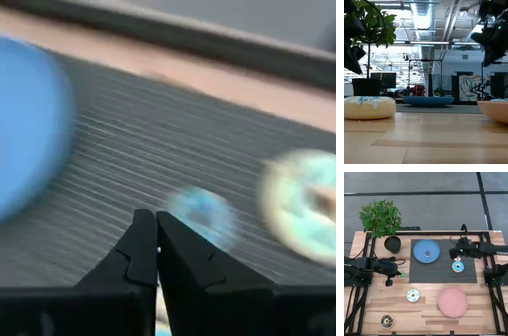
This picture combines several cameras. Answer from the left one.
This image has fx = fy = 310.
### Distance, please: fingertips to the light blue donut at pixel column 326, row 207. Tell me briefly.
Something like 0.186 m.

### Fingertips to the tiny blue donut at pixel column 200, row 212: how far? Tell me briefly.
0.153 m.

